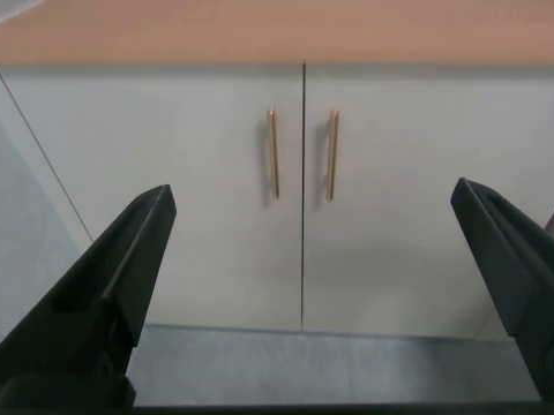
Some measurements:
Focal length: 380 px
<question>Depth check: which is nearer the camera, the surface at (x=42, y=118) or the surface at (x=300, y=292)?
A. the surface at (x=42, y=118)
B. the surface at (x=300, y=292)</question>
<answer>A. the surface at (x=42, y=118)</answer>
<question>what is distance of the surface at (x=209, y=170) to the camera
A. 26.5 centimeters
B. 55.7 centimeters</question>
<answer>B. 55.7 centimeters</answer>
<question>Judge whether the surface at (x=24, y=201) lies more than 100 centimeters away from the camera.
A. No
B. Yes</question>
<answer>A. No</answer>
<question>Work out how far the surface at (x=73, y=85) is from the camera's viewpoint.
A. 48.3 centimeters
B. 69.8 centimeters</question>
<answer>A. 48.3 centimeters</answer>
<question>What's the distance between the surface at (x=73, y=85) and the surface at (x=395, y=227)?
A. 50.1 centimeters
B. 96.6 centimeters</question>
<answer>A. 50.1 centimeters</answer>
